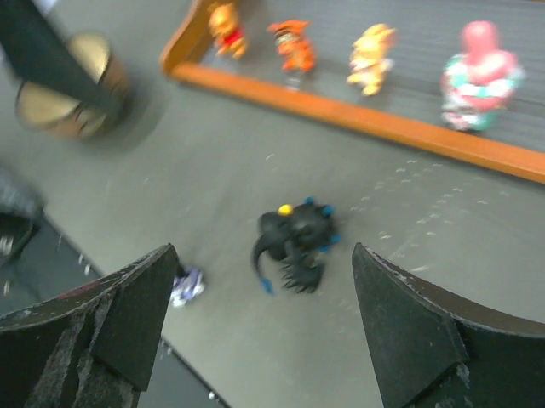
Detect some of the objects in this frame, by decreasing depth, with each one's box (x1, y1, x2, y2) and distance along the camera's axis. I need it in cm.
1. wooden tray: [160, 0, 545, 184]; 38.3 cm
2. orange tiger figurine: [208, 3, 247, 59]; 33.3 cm
3. orange tiger figurine: [267, 20, 316, 73]; 30.8 cm
4. purple white toy figure: [170, 264, 205, 308]; 29.2 cm
5. black toy figure: [252, 197, 340, 294]; 25.8 cm

